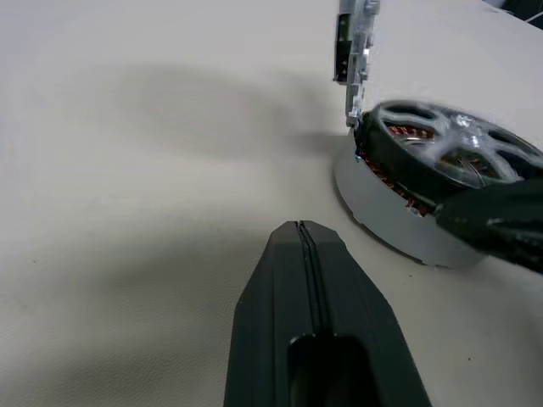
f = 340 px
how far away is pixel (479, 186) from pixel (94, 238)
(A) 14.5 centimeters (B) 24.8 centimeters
A
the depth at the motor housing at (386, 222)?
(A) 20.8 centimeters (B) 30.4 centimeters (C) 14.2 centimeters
C
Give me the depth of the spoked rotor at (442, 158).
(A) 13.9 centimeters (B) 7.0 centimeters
A
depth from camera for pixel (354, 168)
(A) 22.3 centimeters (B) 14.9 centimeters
B
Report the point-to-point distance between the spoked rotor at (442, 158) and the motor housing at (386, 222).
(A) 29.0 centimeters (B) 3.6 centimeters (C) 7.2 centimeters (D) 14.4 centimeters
B
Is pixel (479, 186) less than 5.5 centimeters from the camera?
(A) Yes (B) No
B
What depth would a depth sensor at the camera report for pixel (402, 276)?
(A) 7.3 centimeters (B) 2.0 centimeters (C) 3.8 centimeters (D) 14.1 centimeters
D
